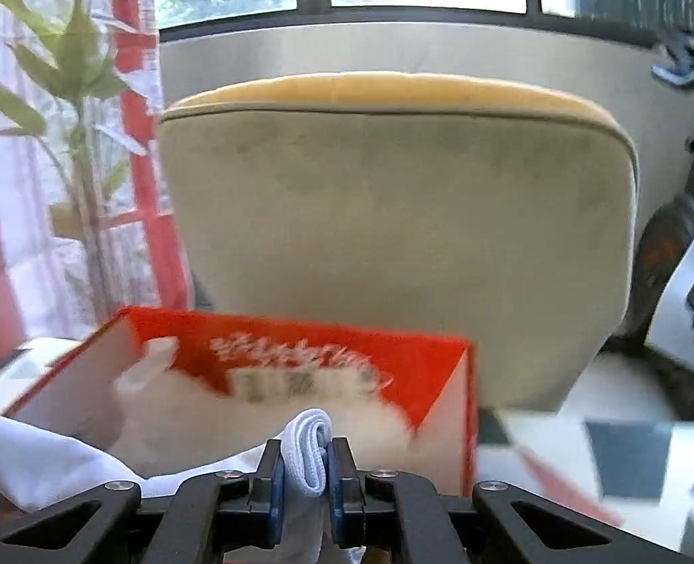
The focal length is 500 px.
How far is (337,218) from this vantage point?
397 mm

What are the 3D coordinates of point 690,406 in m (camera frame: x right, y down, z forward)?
(1.007, 0.326, 1.180)

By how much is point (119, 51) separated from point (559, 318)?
0.768 metres

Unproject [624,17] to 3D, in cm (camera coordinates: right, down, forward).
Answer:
(98.3, -94.9, 139.2)

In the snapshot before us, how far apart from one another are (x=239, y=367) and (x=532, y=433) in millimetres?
292

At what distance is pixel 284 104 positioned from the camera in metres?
0.344

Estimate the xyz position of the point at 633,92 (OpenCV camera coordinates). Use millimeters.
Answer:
(940, -637, 1369)

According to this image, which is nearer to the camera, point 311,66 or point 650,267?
point 650,267

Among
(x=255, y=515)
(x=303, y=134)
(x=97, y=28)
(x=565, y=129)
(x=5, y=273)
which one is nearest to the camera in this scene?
(x=255, y=515)

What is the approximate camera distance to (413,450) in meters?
0.366

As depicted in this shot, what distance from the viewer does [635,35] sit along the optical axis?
1.359m

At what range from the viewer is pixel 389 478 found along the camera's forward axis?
0.306 ft

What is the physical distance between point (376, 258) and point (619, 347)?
1.424 metres

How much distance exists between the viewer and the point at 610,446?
43.2 centimetres

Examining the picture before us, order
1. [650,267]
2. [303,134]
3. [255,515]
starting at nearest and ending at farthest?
[255,515] < [303,134] < [650,267]

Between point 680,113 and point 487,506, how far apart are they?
179.0cm

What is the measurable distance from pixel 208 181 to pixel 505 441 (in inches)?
14.27

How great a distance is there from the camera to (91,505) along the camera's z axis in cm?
7.4

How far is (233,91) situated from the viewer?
1.188 ft

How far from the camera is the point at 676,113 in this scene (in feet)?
4.432

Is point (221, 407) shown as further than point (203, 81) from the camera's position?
No

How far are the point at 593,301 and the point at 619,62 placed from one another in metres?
1.348

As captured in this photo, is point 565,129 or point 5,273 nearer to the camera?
point 565,129
